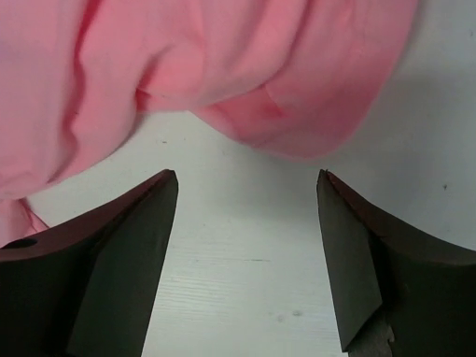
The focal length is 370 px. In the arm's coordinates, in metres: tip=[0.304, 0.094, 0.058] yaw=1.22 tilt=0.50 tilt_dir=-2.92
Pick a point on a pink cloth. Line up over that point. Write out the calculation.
Pink cloth: pixel (260, 20)
Spot straight below the gripper: (273, 135)
Offset right in the image ~ -0.008 m
Offset up in the image ~ 0.056 m
Image right, in the arm's axes = (cos(yaw), sin(yaw)) = (cos(1.22), sin(1.22)) = (0.344, 0.939)
Image up, in the arm's axes = (-sin(yaw), cos(yaw)) = (-0.939, 0.344)
Move = offset right * image right + offset up * image up = -0.008 * (0.344, 0.939) + 0.056 * (-0.939, 0.344) = (-0.055, 0.012) m
New position = tip + move = (0.304, 0.094) + (-0.055, 0.012) = (0.249, 0.106) m
Length of the move = sqrt((-0.055)**2 + 0.012**2) = 0.056 m
Lined up to begin with (within 0.02 m)? 0.056 >= 0.02, so no
